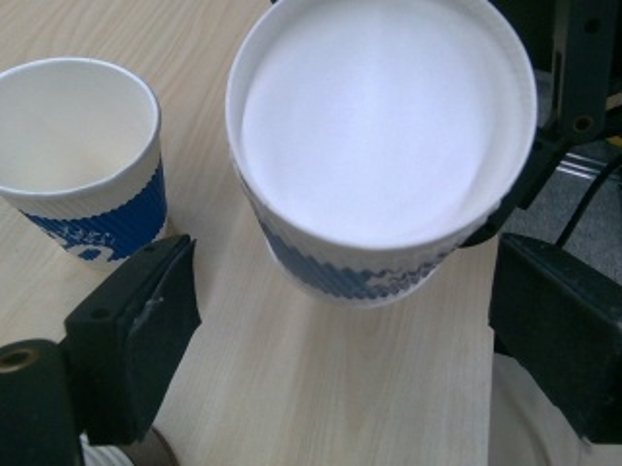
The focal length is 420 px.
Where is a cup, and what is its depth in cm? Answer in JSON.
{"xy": [59, 123], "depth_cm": 21.3}
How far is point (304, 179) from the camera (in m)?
0.076
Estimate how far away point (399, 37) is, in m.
0.078
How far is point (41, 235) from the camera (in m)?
0.246
